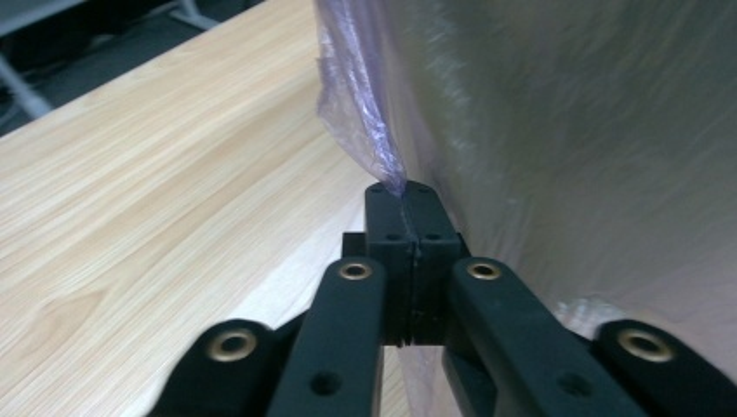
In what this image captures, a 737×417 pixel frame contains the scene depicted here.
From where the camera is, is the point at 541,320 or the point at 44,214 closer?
the point at 541,320

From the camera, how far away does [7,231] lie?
0.21 m

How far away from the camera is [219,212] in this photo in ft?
0.69

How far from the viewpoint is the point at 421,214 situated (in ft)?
0.33

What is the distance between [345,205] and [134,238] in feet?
0.38

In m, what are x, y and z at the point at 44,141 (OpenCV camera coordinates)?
(-0.228, -0.047, 0.263)

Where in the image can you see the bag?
(365,105)

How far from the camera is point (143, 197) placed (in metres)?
0.22

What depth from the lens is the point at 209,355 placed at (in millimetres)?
57

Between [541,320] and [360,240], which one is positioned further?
[360,240]

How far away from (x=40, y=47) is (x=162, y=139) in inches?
73.77

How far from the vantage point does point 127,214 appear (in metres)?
0.21

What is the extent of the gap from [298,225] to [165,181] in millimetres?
93

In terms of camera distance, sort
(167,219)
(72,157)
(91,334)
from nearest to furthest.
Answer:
1. (91,334)
2. (167,219)
3. (72,157)

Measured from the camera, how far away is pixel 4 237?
211 mm

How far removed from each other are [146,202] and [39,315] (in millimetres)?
74

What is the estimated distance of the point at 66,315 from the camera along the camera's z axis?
0.18m

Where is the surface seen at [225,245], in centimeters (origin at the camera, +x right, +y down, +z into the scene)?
(-7.5, 1.9, 19.7)
